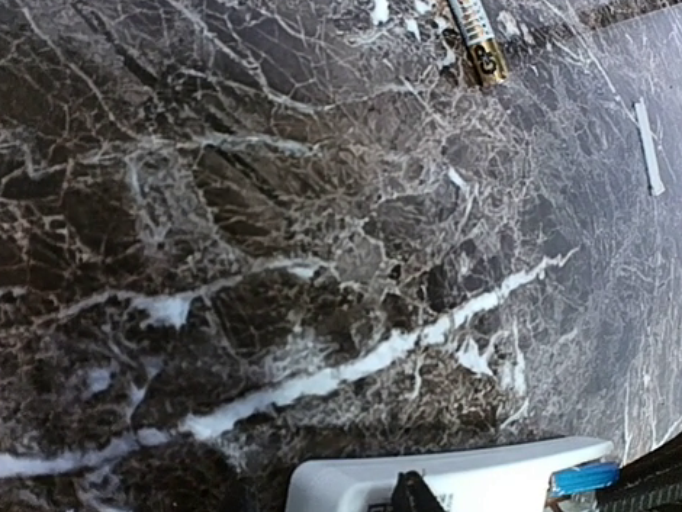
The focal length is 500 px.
What distance separates pixel (604,305) from pixel (118,25)?
1) 23 centimeters
2) 34 centimeters
-> 1)
Less than 12 centimeters between the lens and pixel (524,343)?
1) No
2) Yes
-> 1)
What's the camera's distance to pixel (2,511)?
1) 11 centimeters
2) 7 centimeters
-> 2)
What depth would a depth sensor at the camera report for pixel (576,121)?
1) 21 centimeters
2) 49 centimeters
3) 32 centimeters
4) 14 centimeters
-> 1)
Work out how far pixel (118,25) is from the camera's viewpoint.
1) 9 centimeters
2) 4 centimeters
-> 1)
From this vantage point, how far off is pixel (604,305)?
1) 11 centimeters
2) 22 centimeters
-> 2)
Measure pixel (176,483) to pixel (54,13), straight line.
1) 2 centimeters
2) 1 centimeter
3) 5 centimeters
4) 10 centimeters
-> 4)
